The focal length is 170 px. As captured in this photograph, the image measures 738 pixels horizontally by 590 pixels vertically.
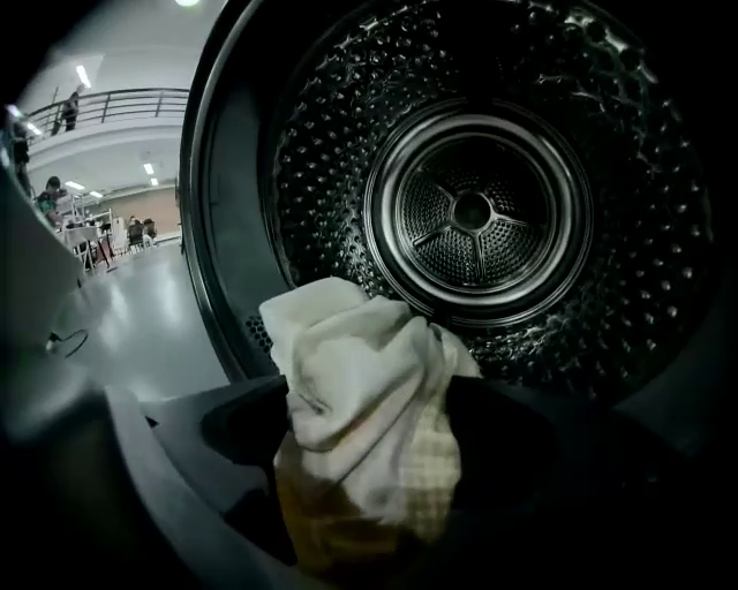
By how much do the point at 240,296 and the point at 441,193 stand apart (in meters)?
0.487

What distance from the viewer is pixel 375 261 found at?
511 mm

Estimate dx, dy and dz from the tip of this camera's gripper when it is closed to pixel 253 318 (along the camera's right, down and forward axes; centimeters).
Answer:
(-10.1, -2.9, 3.9)

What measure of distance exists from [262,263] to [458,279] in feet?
1.496

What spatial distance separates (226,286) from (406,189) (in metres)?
0.493

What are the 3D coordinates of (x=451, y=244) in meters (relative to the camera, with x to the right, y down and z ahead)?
(0.224, -0.129, 0.433)

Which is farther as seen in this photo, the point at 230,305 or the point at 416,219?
the point at 416,219

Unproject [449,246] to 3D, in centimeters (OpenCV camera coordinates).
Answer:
(22.0, -12.6, 43.8)

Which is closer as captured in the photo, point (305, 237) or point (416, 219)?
point (305, 237)

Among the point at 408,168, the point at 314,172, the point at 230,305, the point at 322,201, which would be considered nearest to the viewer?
the point at 230,305

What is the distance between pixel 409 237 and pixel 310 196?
0.972 feet

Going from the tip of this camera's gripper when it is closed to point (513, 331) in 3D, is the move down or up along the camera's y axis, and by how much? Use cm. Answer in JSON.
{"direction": "down", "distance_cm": 4.4}

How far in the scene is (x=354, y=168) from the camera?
15.35 inches

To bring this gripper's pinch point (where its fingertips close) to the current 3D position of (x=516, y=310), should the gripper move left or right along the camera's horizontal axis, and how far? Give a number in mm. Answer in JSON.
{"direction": "right", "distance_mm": 374}

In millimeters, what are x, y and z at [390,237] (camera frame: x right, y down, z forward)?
(66, -162, 498)

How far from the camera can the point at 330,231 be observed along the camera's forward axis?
393 mm

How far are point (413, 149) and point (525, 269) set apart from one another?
424 millimetres

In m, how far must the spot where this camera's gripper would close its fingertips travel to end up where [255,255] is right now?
0.157

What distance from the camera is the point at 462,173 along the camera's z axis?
1.171 feet

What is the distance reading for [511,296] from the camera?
363mm

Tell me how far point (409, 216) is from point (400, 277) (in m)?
0.182

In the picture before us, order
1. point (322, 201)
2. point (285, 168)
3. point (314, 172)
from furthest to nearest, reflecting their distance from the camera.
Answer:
point (322, 201)
point (314, 172)
point (285, 168)

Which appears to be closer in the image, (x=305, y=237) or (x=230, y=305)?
(x=230, y=305)

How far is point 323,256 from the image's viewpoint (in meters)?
0.374

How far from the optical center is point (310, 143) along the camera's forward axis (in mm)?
266

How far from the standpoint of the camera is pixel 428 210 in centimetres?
43.8

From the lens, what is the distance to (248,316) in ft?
0.465
